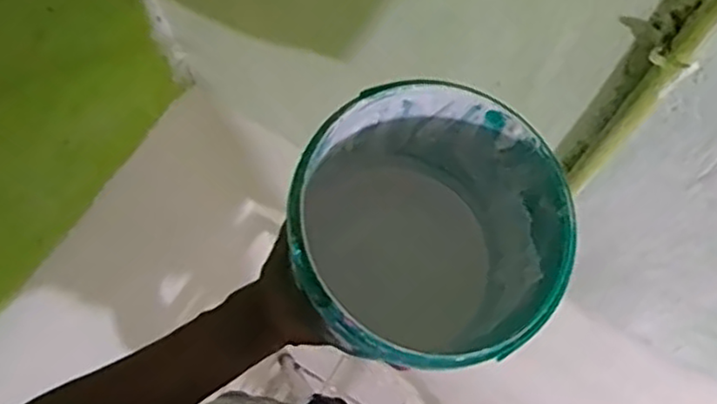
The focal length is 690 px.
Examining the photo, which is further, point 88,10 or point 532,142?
point 88,10

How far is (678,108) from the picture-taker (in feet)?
1.52

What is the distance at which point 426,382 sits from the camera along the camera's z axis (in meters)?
2.59

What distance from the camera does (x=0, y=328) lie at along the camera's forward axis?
96.3 centimetres

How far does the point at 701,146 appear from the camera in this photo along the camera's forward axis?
19.04 inches

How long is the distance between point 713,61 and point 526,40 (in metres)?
0.13

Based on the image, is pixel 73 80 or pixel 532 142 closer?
pixel 532 142

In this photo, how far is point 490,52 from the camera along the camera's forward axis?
54.1 cm

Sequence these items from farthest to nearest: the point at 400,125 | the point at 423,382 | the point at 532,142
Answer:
the point at 423,382, the point at 400,125, the point at 532,142

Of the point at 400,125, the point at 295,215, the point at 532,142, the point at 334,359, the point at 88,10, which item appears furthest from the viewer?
the point at 334,359

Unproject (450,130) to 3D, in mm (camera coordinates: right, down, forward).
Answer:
(62, -49, 470)

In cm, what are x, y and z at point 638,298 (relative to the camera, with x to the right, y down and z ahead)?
(30.9, 10.6, 76.6)

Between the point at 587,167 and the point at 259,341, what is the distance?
0.968 feet

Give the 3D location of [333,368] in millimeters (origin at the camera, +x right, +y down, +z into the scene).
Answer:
(-103, 690, 2872)

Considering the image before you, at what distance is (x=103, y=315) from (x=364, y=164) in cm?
66.4

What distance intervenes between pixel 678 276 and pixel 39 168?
2.308ft

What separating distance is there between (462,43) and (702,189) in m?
0.21

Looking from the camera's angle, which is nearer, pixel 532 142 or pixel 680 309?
pixel 532 142

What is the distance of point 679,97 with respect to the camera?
0.45 m

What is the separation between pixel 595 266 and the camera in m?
0.75

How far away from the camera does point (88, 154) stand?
869mm

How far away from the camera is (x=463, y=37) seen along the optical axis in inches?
21.44

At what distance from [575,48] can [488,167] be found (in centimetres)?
9.8
